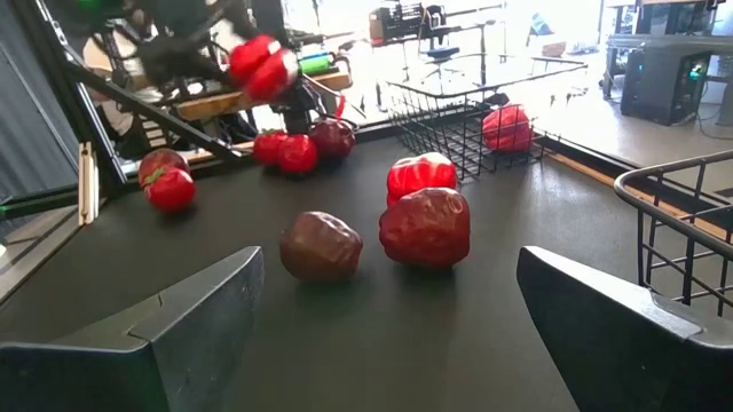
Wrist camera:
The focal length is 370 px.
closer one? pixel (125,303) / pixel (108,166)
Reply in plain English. It looks like pixel (125,303) is nearer.
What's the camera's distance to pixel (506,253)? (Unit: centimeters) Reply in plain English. Somewhere near 36.3 cm.
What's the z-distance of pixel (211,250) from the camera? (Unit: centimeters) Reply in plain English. The depth is 46.7 cm.
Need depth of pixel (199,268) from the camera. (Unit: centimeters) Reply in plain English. About 43.2 cm from the camera.
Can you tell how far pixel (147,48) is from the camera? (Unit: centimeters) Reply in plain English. 41.3 cm or so.
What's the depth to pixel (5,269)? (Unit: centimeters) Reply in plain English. Pixel (5,269) sits about 50.3 cm away.
